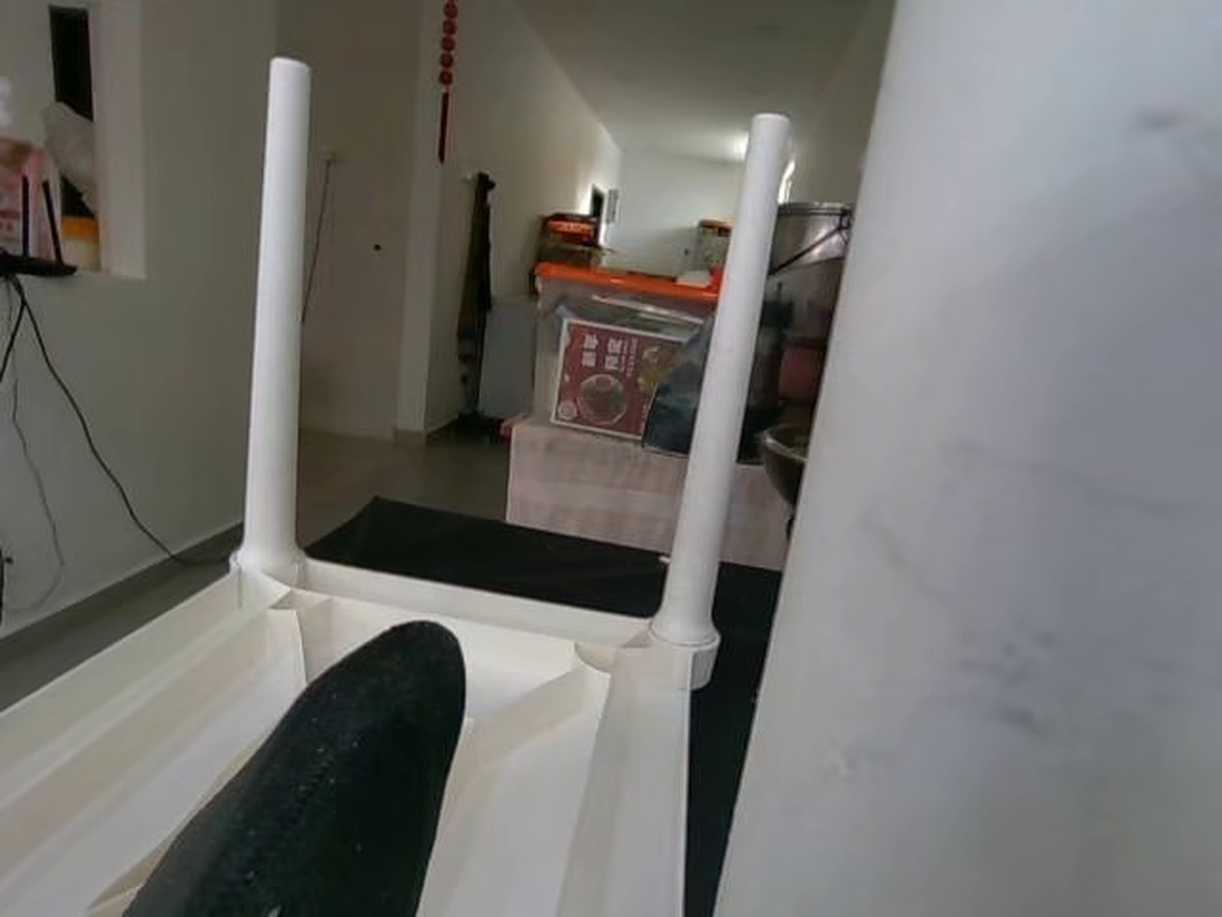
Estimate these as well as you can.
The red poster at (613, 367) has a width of 6.5 in.
